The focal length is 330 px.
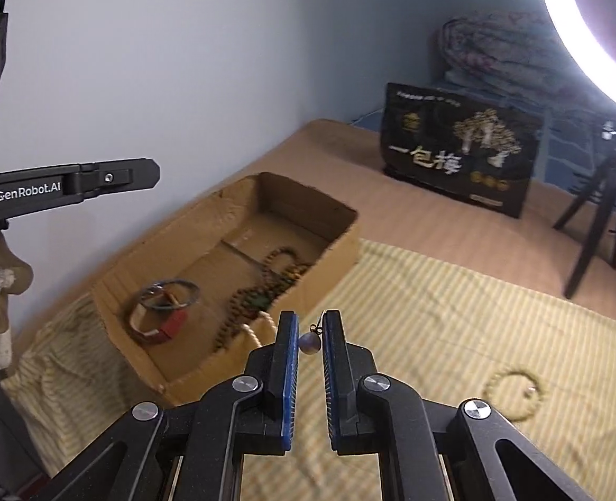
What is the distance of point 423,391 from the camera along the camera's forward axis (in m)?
0.242

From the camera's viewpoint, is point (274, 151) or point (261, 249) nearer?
point (261, 249)

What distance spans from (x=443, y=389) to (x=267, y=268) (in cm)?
22.0

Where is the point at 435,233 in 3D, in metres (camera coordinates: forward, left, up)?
(0.387, -0.161, 0.021)

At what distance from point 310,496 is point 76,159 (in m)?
0.459

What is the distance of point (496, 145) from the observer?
0.360 m

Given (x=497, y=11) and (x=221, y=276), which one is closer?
(x=221, y=276)

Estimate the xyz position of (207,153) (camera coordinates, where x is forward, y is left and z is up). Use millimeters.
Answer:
(503, 166, 159)

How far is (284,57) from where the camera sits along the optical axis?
1.732 ft

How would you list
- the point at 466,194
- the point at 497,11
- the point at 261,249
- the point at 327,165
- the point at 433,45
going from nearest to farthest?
the point at 261,249
the point at 466,194
the point at 327,165
the point at 497,11
the point at 433,45

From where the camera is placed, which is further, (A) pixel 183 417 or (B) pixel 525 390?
(B) pixel 525 390

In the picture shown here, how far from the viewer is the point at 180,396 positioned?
0.709ft

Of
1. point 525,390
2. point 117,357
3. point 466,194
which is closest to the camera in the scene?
point 525,390

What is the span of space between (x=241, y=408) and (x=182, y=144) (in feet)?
1.561

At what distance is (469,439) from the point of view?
53 mm

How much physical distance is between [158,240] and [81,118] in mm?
205

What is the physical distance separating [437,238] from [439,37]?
86.7 cm

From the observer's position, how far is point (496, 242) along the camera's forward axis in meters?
0.361

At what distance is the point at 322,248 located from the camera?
37.2 centimetres

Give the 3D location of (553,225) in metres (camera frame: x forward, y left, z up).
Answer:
(0.371, -0.355, 0.032)

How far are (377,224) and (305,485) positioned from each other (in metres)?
0.311

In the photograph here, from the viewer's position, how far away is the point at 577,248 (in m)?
0.331

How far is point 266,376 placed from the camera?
0.083 m
